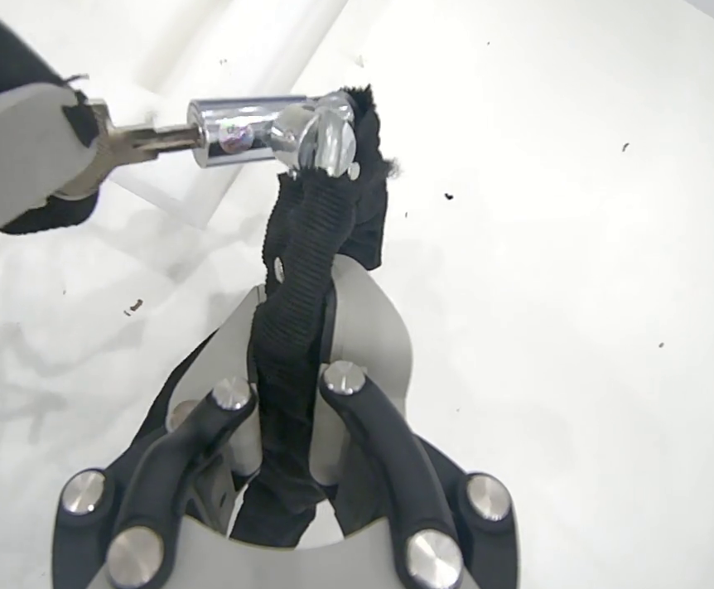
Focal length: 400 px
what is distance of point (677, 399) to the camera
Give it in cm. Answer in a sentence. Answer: Point (677, 399) lies at roughly 25.8 centimeters from the camera.
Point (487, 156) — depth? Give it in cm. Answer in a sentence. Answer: The z-distance from the camera to point (487, 156) is 25.8 centimeters.
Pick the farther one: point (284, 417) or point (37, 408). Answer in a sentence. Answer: As for point (284, 417) and point (37, 408), the farther away is point (37, 408).
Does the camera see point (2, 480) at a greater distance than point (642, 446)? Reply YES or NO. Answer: NO.
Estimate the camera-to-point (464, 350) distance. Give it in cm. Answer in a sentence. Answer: In this image, the depth of point (464, 350) is roughly 24.0 centimeters.
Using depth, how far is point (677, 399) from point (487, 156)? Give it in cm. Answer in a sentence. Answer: The actual distance between point (677, 399) and point (487, 156) is close to 18.9 centimeters.
